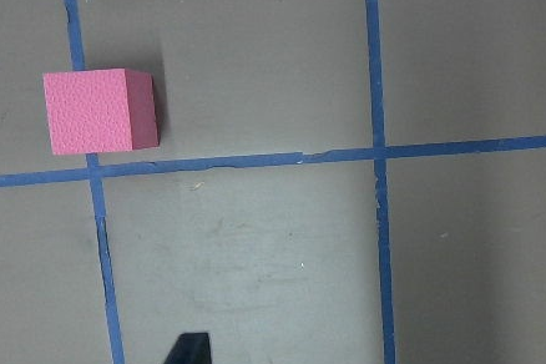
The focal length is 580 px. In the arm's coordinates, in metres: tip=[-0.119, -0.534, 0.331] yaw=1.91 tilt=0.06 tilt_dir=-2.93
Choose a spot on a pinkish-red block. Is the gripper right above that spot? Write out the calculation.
Pinkish-red block: pixel (100, 111)
Going straight down, the gripper lands at: (364, 188)
Error right in the image ≈ -0.191 m
Error up in the image ≈ 0.066 m
Image right, in the arm's axes = (cos(yaw), sin(yaw)) = (cos(1.91), sin(1.91)) = (-0.333, 0.943)
Image up, in the arm's axes = (-sin(yaw), cos(yaw)) = (-0.943, -0.333)
Move = error right × image right + error up × image up = -0.191 × (-0.333, 0.943) + 0.066 × (-0.943, -0.333) = (0.001, -0.202) m
Target = tip + move = (-0.119, -0.534) + (0.001, -0.202) = (-0.118, -0.736) m
Length of the move = √(0.001² + (-0.202)²) = 0.202 m
Lined up (within 0.02 m)? 0.202 ≥ 0.02, so no
